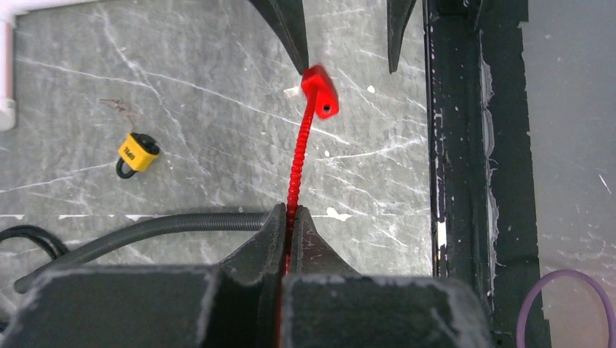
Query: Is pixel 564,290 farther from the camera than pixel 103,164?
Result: No
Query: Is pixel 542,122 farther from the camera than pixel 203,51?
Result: No
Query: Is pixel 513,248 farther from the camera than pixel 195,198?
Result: No
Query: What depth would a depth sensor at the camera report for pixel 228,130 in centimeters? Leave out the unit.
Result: 45.0
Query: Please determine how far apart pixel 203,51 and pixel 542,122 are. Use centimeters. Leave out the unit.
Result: 47.4
